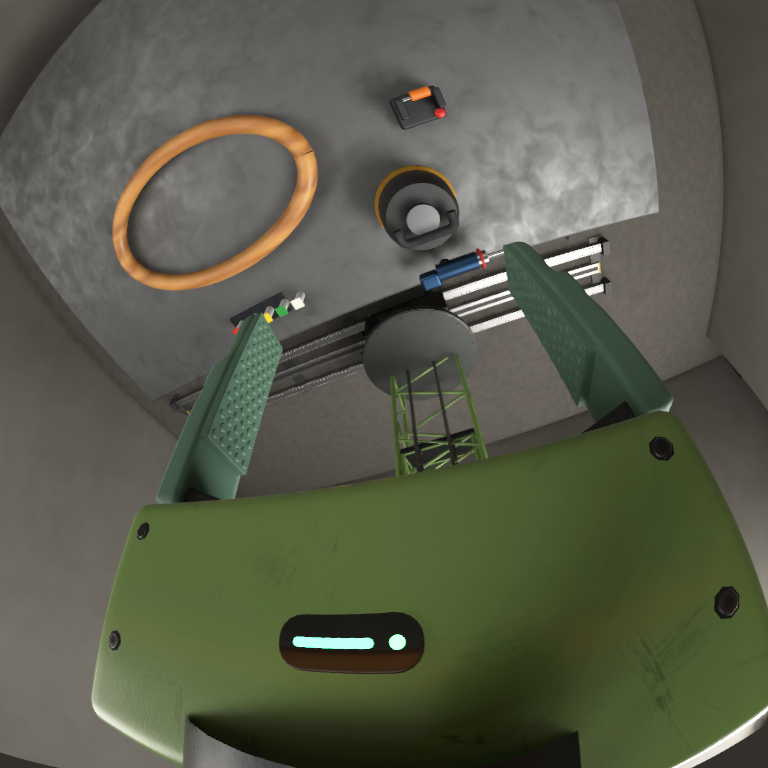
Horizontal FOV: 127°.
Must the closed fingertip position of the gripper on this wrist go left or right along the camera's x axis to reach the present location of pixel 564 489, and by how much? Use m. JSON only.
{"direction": "right", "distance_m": 0.024}

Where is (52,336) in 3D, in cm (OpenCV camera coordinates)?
(-199.0, -28.5, 139.6)

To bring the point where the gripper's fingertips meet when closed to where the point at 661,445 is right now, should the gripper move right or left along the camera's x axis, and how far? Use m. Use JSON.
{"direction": "right", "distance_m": 0.040}

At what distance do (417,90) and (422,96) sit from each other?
0.012 m

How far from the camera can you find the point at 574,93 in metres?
0.410

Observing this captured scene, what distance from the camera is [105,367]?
1.749 meters

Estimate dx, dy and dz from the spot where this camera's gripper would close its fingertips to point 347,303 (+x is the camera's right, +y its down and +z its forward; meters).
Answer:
(-0.078, -0.137, 0.586)

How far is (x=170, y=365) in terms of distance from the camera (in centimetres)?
82.3

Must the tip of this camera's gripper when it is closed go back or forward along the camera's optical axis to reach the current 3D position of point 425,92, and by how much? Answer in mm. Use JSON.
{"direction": "forward", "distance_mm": 221}

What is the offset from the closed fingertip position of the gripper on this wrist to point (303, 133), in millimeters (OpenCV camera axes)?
(-140, -400, 342)

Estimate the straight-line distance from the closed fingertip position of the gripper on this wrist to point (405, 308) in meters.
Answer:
1.216

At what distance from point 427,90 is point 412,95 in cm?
2.3

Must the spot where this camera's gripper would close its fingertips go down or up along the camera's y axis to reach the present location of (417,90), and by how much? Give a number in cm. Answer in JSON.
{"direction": "up", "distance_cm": 37.5}

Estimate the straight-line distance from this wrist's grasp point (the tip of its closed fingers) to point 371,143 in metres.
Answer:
0.527

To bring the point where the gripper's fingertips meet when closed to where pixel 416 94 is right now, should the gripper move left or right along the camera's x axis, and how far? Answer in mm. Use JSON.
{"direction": "right", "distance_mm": 45}

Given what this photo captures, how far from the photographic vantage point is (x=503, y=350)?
1.767 m

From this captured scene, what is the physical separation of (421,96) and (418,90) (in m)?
0.010

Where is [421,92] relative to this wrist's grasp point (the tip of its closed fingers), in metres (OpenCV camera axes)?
(0.052, -0.371, 0.222)

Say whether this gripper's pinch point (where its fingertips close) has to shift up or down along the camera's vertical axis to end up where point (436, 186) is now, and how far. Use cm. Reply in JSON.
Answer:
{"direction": "up", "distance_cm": 27.1}

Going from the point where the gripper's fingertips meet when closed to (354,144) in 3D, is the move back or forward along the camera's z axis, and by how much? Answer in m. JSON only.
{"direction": "forward", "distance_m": 0.362}
